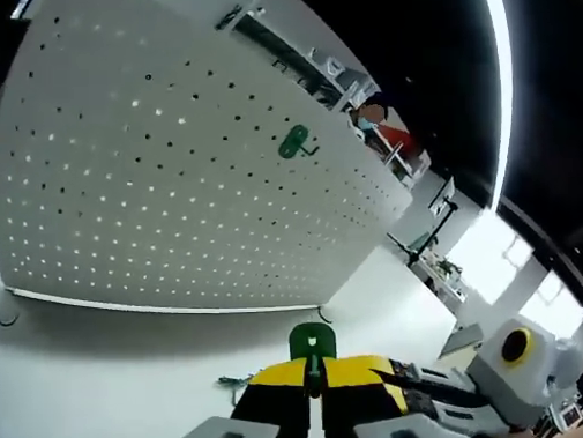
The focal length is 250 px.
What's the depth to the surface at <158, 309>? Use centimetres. about 32.8 cm
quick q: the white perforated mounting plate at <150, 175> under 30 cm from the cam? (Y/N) Y
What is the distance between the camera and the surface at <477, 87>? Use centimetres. about 195.0 cm
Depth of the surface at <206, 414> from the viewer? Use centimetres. about 22.7 cm
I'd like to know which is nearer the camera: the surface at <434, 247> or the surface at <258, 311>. the surface at <258, 311>
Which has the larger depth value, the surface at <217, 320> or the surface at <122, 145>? the surface at <217, 320>
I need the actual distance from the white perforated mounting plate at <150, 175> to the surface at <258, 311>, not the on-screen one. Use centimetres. about 35.4 cm
